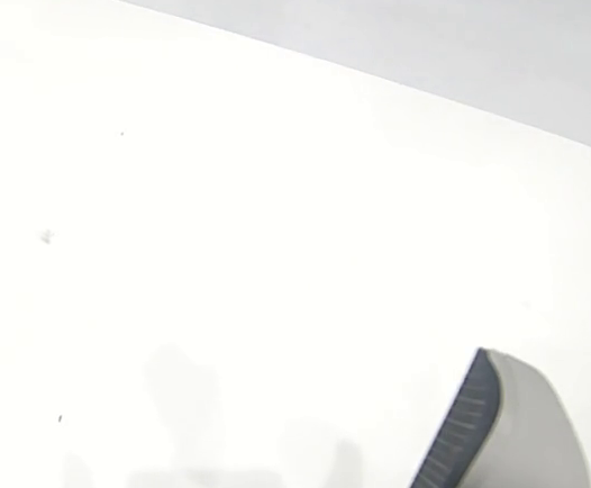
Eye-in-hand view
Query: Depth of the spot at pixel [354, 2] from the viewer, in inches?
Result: 59.4 inches.
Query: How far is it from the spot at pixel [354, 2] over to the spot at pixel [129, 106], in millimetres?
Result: 1281 millimetres.
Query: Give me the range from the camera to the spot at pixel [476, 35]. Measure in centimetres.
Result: 145.0 centimetres.
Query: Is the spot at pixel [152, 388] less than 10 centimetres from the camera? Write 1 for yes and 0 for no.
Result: 0
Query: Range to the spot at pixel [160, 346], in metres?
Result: 0.256 metres.
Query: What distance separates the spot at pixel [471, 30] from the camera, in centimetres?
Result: 145.8 centimetres.
